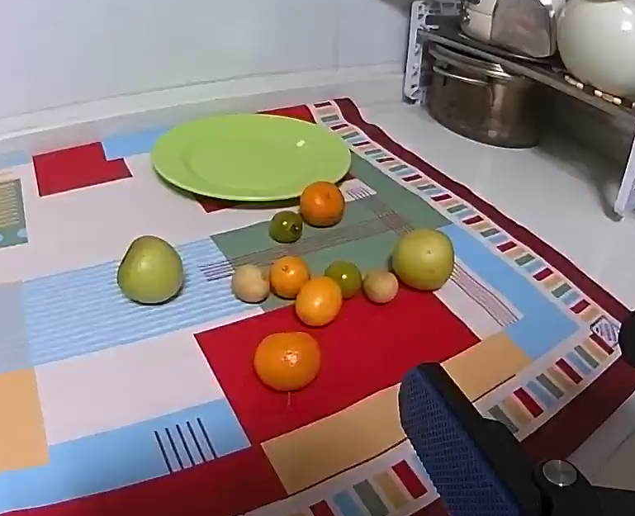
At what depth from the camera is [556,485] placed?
0.243 ft

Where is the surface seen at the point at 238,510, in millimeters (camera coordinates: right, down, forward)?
(-35, 135, 244)

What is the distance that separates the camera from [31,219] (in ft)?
1.44

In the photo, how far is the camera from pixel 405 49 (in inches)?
30.28

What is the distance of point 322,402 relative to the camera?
1.021 ft

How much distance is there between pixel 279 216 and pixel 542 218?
0.989 feet

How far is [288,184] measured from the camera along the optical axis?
51.8 centimetres

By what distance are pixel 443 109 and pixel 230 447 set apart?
0.59m

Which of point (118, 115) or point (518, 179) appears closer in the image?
point (118, 115)

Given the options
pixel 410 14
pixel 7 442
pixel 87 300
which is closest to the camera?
pixel 7 442

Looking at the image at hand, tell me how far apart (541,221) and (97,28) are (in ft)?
1.80

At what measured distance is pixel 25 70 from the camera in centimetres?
48.1

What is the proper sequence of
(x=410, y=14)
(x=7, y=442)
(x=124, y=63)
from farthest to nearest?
(x=410, y=14) → (x=124, y=63) → (x=7, y=442)

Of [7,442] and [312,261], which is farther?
[312,261]

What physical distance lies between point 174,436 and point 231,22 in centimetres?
51.6

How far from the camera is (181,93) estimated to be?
60.5 cm

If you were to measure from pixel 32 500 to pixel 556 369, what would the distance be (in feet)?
1.17

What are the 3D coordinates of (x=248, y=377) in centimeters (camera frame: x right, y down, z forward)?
(-4.2, 7.8, 32.1)

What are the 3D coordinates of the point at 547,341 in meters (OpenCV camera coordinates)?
(0.187, 0.067, 0.372)

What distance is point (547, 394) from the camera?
1.075 feet

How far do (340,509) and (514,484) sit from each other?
203 millimetres

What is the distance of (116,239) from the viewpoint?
0.43 meters

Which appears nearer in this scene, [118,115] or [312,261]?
[312,261]
